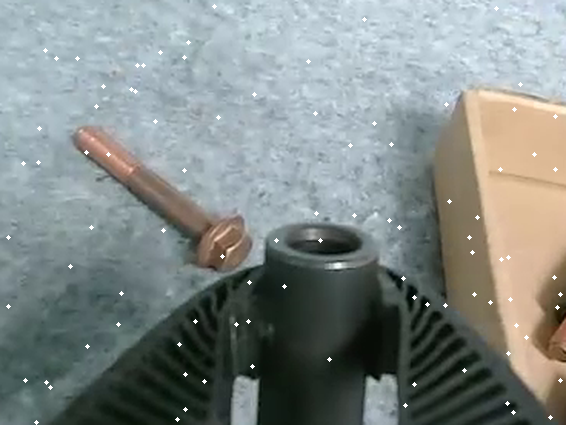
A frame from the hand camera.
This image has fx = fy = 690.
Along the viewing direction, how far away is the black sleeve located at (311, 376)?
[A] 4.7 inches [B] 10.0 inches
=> A
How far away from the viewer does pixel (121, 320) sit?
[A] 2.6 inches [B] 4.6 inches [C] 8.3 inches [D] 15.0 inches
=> C
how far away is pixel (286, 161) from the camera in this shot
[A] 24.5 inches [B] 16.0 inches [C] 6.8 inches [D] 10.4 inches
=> D
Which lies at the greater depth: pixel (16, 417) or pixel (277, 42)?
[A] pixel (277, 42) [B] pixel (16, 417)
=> A
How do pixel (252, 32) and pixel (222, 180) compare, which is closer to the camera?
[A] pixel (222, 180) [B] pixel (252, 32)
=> A
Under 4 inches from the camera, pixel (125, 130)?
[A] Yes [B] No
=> B
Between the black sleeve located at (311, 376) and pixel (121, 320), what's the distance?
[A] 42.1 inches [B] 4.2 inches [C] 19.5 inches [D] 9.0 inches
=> B
